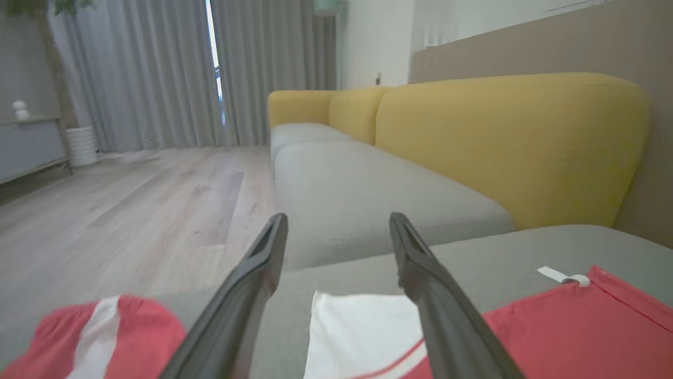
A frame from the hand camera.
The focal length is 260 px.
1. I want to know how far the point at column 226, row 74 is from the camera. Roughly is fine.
308 centimetres
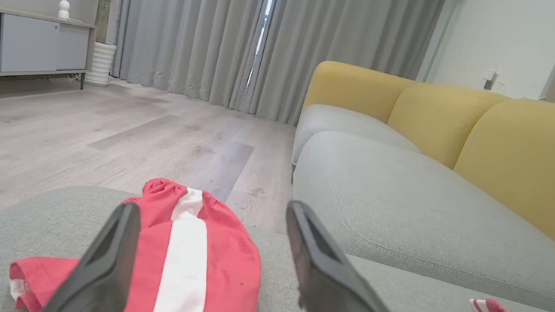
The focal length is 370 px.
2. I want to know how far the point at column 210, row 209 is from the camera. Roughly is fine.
43 centimetres
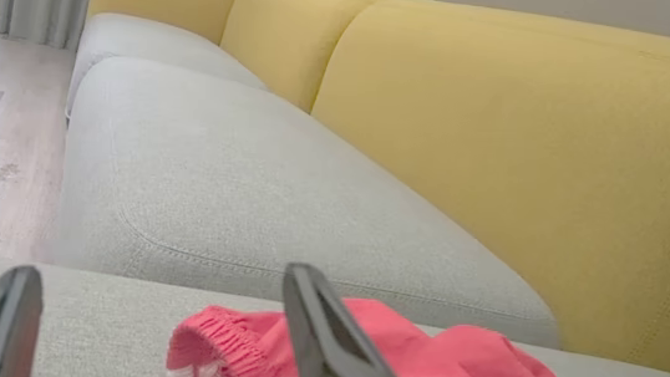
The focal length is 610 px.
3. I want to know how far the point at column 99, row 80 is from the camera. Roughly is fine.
124 centimetres
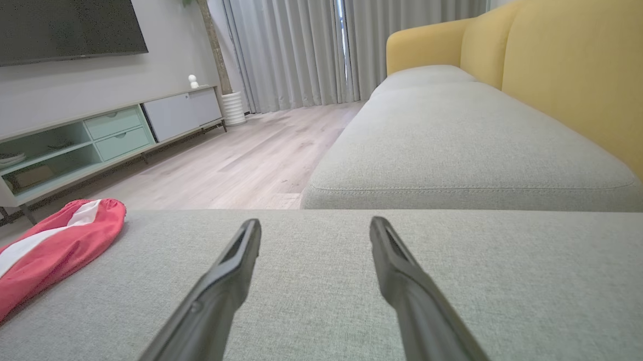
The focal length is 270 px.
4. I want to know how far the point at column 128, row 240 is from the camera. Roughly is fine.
34 centimetres
